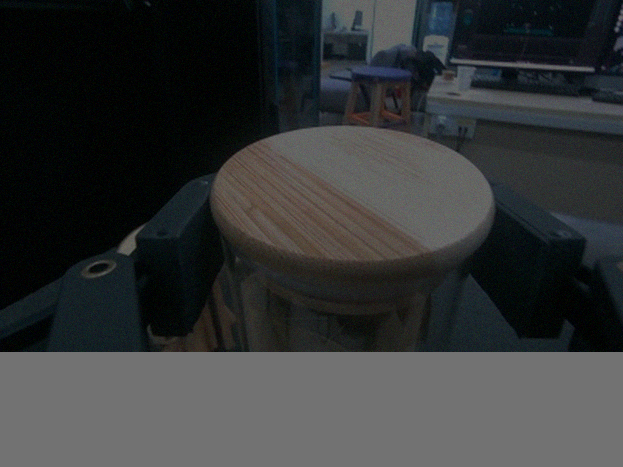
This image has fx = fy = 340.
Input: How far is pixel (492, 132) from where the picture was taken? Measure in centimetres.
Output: 128.3 cm
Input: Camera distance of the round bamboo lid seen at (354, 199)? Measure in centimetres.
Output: 7.6 cm
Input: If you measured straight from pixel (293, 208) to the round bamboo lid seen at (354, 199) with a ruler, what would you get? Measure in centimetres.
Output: 1.4 cm
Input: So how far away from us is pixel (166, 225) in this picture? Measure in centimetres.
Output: 7.6 cm
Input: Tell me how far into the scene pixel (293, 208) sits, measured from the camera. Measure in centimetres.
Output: 7.3 cm
